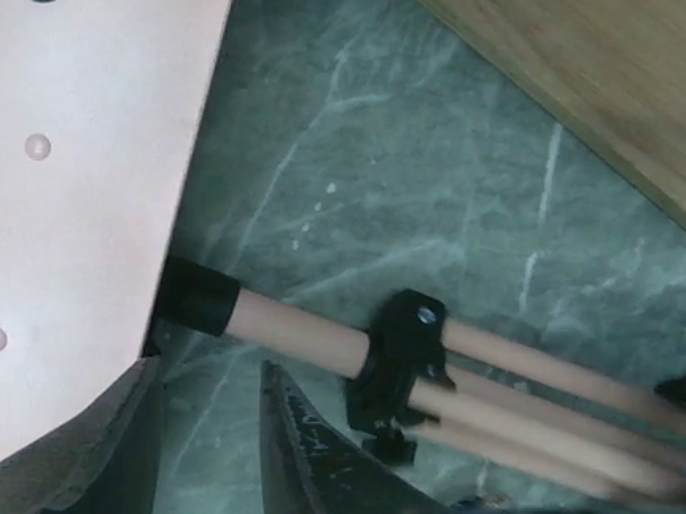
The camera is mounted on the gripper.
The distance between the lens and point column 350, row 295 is 31 cm.
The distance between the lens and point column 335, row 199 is 31 cm.
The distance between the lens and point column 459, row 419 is 28 cm.
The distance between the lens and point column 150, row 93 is 20 cm.
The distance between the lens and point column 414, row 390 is 27 cm.
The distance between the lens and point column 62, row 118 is 20 cm.
